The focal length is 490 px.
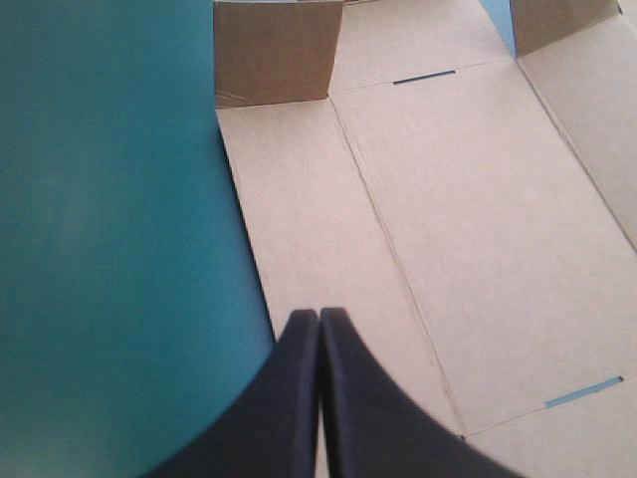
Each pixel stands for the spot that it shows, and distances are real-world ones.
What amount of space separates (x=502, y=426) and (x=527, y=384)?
0.029m

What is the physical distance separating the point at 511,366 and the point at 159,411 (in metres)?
0.205

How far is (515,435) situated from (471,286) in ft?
0.287

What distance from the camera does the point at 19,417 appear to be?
0.882 feet

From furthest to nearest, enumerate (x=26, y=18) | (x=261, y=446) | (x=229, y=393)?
1. (x=26, y=18)
2. (x=229, y=393)
3. (x=261, y=446)

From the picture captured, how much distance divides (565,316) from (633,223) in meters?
0.091

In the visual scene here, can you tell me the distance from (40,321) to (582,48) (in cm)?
45.1

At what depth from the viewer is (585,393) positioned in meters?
0.292

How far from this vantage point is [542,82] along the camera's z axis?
396mm

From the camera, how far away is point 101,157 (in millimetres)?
339

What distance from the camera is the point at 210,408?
0.276m

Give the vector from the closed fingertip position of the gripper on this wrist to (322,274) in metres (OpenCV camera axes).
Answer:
(0.004, 0.006, 0.192)

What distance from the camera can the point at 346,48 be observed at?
40.0 centimetres

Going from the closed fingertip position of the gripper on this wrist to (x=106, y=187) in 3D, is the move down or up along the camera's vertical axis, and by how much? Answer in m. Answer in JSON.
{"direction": "up", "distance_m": 0.050}

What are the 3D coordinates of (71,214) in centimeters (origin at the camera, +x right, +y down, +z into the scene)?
(-15.7, 0.0, 32.0)

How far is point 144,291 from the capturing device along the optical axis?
0.991 feet

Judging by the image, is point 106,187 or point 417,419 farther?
point 106,187

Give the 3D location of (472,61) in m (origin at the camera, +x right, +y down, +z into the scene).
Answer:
(0.128, -0.125, 0.402)

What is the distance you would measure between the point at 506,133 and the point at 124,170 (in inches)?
10.91

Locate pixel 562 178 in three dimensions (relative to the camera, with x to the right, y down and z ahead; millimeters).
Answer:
(179, -26, 358)

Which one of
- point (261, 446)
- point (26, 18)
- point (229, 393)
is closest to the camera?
point (261, 446)

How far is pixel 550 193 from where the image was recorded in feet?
1.154

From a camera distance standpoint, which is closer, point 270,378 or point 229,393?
point 270,378

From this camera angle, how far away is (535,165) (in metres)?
0.361

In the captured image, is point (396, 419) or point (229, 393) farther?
point (229, 393)

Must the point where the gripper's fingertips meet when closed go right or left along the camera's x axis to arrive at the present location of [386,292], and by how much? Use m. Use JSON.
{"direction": "right", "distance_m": 0.044}

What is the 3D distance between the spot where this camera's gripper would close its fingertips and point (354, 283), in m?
0.193
